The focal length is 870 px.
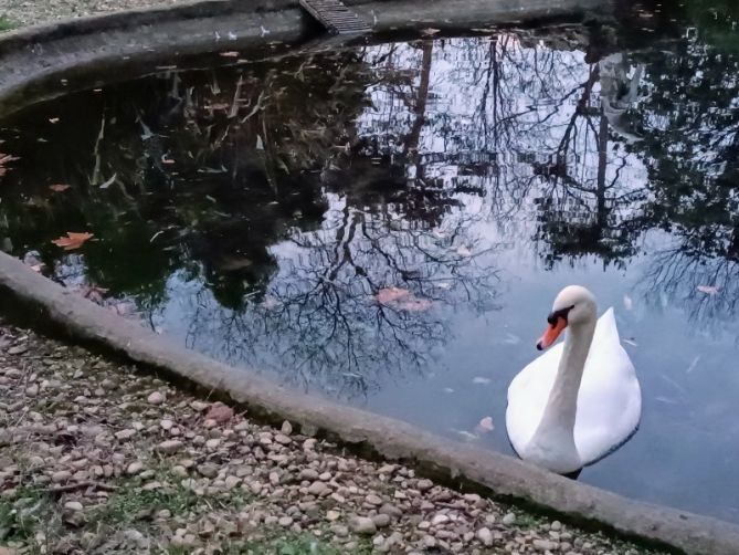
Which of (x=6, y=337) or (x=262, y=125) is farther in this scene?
(x=262, y=125)

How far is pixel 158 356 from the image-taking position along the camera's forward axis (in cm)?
404

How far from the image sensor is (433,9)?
479 inches

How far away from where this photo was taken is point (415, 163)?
7.36 m

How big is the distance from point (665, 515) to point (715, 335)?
2.18 m

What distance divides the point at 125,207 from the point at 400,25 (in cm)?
640

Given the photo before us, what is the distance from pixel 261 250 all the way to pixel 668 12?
30.7 feet

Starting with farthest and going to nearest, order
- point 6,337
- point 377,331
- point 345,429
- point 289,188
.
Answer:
point 289,188, point 377,331, point 6,337, point 345,429

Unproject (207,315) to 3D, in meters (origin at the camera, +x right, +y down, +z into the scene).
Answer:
(-0.98, 0.23, 5.25)

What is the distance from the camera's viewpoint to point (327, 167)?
717cm

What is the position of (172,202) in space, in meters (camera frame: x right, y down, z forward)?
(-1.47, -0.56, 6.52)

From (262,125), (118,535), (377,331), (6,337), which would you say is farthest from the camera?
(262,125)

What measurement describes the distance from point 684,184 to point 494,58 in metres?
4.06

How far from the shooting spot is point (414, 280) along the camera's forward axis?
5.54 m

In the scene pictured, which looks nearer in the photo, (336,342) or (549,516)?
(549,516)

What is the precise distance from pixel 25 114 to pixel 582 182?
5043 mm

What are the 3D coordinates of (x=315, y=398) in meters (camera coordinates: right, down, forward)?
(-0.24, 0.53, 3.85)

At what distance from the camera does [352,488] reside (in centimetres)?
335

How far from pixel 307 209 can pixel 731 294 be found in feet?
9.75

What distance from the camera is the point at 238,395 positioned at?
3814 millimetres

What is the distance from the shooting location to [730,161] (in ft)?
24.4

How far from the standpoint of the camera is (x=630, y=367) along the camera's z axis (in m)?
4.43

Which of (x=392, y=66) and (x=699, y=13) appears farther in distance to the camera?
(x=699, y=13)
